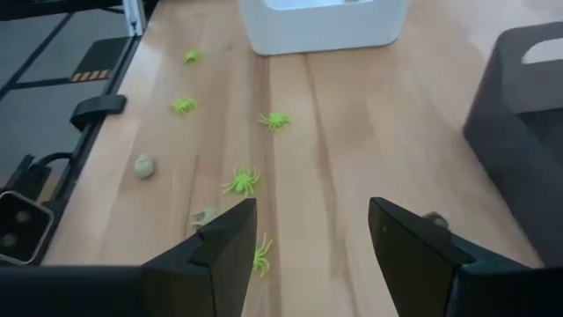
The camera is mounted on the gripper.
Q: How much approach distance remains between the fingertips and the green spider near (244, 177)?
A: 4.9 in forward.
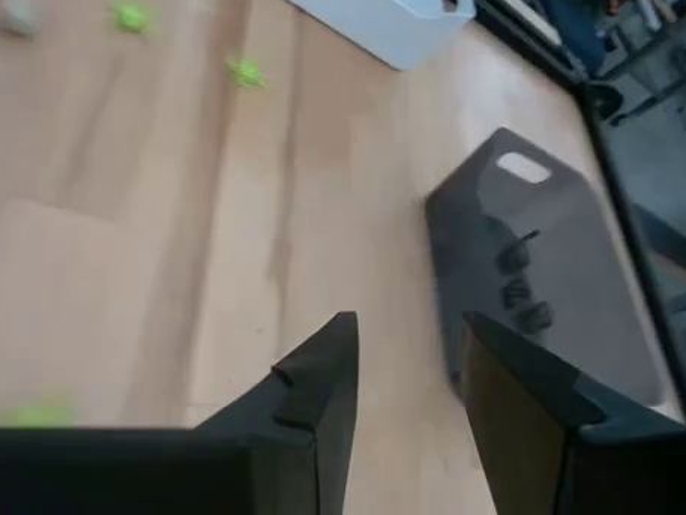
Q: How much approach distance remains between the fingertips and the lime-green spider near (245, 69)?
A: 10.4 in forward.
